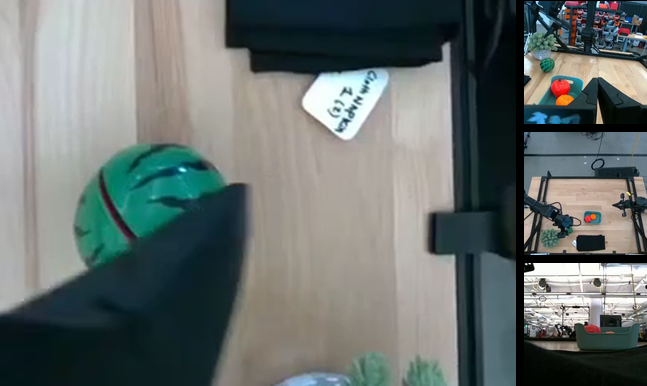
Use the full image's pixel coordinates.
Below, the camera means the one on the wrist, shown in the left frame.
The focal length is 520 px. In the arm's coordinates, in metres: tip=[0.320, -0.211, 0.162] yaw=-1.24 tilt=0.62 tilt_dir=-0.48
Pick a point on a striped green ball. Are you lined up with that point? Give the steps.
Striped green ball: pixel (144, 204)
Spot straight below the gripper: (205, 179)
Error right in the picture ≈ -0.035 m
Error up in the picture ≈ -0.006 m
Picture right, in the arm's axes = (cos(yaw), sin(yaw)) = (cos(-1.24), sin(-1.24)) = (0.325, -0.946)
Picture up, in the arm's axes = (-sin(yaw), cos(yaw)) = (0.946, 0.325)
Move = error right × picture right + error up × picture up = -0.035 × (0.325, -0.946) + (-0.006) × (0.946, 0.325) = (-0.017, 0.031) m
Target = tip + move = (0.320, -0.211) + (-0.017, 0.031) = (0.303, -0.180) m
Distance to move = √((-0.017)² + 0.031²) = 0.035 m
Lined up (within 0.02 m)? 0.035 ≥ 0.02, so no
